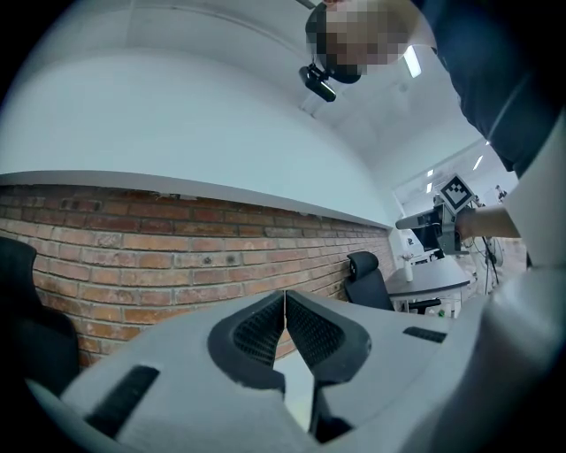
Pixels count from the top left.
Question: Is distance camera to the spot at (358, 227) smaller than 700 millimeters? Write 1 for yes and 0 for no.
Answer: 0

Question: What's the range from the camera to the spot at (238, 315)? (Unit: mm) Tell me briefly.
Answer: Roughly 70 millimeters from the viewpoint.

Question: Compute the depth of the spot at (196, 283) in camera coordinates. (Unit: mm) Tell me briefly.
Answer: About 384 millimeters.

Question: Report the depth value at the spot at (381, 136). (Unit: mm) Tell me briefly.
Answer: Approximately 1960 millimeters.

